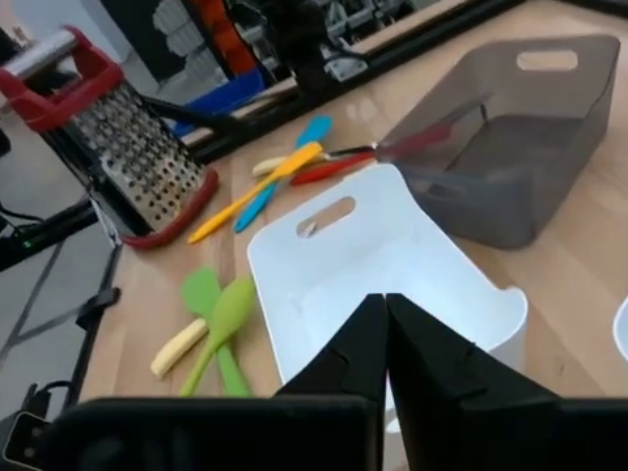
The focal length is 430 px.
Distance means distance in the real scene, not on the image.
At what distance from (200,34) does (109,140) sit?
2.542 meters

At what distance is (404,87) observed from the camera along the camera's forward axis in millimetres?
605

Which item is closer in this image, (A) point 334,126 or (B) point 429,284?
(B) point 429,284

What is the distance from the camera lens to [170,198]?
0.567 metres

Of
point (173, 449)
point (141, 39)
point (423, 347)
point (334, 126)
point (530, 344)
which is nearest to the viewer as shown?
point (173, 449)

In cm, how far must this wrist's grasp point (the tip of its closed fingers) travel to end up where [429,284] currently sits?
24.1

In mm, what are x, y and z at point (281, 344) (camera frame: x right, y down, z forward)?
(-20, 69, 270)

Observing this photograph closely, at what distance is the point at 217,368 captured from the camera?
37.9 cm

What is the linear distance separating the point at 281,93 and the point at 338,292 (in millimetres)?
491

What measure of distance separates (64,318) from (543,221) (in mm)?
2552

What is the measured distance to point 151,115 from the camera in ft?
1.840

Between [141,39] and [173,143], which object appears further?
[141,39]

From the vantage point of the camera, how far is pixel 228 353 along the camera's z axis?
0.371 meters

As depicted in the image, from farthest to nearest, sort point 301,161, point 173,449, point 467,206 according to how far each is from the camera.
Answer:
point 301,161 → point 467,206 → point 173,449

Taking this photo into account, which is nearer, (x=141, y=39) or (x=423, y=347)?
(x=423, y=347)

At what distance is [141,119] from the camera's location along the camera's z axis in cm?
54.8

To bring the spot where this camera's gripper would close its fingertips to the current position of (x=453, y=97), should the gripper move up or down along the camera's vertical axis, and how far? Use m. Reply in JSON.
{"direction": "up", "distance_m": 0.161}

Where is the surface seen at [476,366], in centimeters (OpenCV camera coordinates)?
(2.5, 2.1, 6.4)

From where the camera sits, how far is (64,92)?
1.656ft

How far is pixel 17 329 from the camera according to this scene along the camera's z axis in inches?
97.71

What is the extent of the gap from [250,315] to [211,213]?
22.2cm

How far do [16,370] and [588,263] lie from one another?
2607 mm

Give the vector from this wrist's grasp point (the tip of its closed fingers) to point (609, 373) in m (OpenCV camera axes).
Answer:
(0.156, 0.062, 0.127)

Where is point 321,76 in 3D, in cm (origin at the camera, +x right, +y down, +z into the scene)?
(1.2, -24.7, 65.7)

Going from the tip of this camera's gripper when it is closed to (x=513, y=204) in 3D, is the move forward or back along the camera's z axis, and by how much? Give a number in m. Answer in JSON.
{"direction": "forward", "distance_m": 0.184}

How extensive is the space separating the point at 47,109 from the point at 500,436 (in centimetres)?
54.5

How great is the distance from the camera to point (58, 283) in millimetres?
2675
